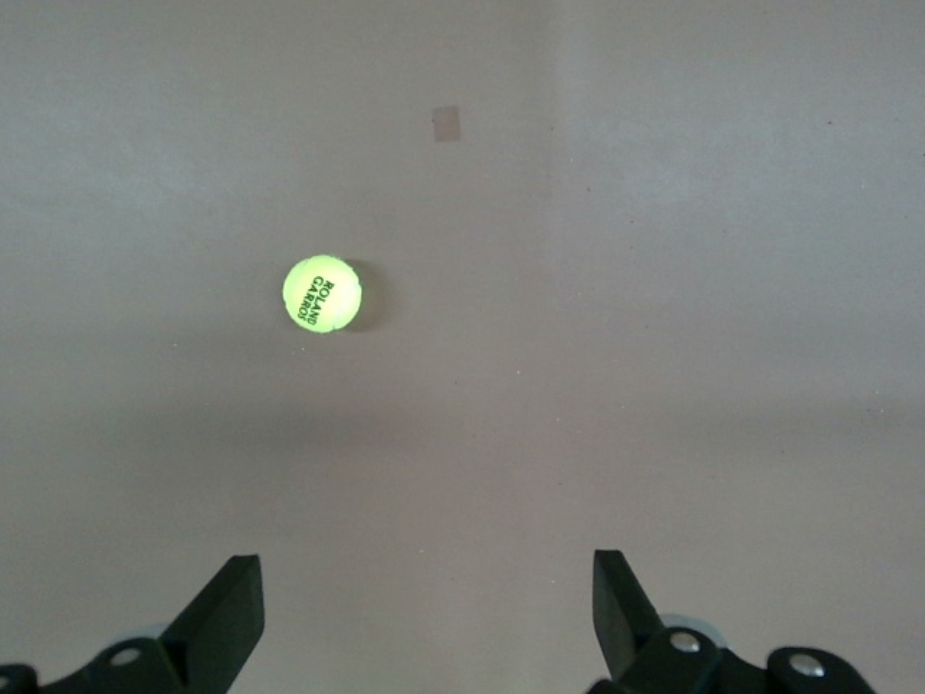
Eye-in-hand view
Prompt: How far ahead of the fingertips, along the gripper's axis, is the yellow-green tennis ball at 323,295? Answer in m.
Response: 0.323 m

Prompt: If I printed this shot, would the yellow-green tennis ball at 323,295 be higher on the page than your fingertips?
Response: yes

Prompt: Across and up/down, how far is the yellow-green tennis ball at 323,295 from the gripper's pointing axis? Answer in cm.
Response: left 11.3 cm; up 8.3 cm

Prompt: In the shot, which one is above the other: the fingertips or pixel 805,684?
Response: the fingertips

